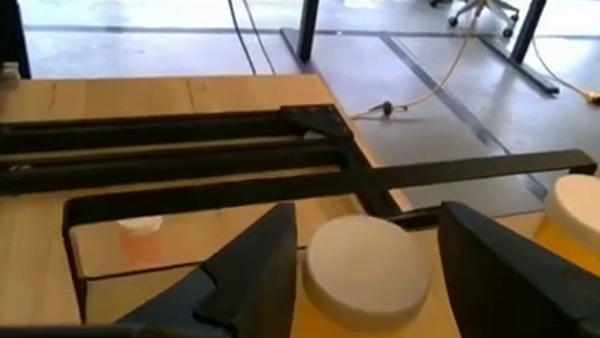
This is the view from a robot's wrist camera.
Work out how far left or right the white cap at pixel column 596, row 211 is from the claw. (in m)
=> right: 0.059
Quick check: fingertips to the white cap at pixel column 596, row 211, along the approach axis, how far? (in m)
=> 0.017
